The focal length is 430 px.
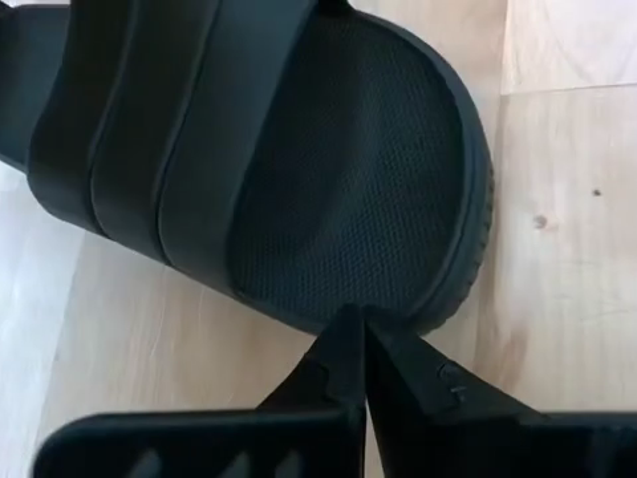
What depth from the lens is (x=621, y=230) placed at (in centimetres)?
12.4

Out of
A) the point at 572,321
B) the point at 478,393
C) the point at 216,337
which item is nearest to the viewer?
the point at 478,393

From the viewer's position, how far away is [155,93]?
0.133m

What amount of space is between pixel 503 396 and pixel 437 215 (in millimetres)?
67

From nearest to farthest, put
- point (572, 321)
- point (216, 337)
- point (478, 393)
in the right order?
1. point (478, 393)
2. point (572, 321)
3. point (216, 337)

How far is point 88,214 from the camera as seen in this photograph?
145mm

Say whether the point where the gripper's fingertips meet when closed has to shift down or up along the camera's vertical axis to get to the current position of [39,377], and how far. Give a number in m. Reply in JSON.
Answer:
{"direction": "down", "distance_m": 0.048}

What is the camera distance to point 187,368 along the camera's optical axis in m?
0.174

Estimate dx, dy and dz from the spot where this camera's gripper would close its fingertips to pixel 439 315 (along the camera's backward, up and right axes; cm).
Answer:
(-1.2, -0.1, 2.3)

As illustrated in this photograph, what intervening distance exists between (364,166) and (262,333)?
7.6 centimetres

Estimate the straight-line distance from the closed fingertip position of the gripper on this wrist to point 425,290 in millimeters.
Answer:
21

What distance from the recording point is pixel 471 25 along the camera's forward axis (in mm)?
158

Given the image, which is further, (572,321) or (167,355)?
(167,355)

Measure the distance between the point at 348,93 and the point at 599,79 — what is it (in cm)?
8.1

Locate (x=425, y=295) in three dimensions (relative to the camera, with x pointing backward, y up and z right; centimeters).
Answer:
(-11.8, -1.6, 3.0)

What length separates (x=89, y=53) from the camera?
146mm

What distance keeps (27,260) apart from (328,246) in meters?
0.195

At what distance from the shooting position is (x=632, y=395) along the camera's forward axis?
0.112 m

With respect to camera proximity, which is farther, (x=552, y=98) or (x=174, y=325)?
(x=174, y=325)

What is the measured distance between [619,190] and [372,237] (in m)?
0.076

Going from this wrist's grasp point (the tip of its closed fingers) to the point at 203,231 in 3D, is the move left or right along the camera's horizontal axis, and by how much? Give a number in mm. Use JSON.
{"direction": "left", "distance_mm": 45}

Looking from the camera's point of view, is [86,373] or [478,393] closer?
[478,393]

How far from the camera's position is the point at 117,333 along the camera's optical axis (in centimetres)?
19.4

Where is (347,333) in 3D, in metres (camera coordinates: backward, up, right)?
(-0.086, -0.019, 0.006)

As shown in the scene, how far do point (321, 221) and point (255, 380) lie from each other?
6.9cm

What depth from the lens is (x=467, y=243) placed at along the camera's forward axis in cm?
11.8

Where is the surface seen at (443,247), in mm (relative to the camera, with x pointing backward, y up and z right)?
(-119, -2, 35)
